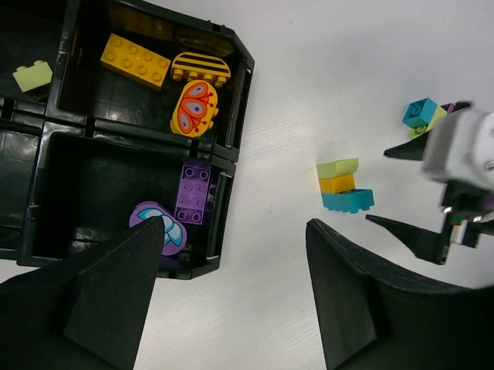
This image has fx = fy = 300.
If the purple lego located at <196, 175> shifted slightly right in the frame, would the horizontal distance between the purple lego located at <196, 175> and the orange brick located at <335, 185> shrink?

yes

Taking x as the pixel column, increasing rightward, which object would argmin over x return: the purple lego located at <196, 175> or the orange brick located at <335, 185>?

the purple lego

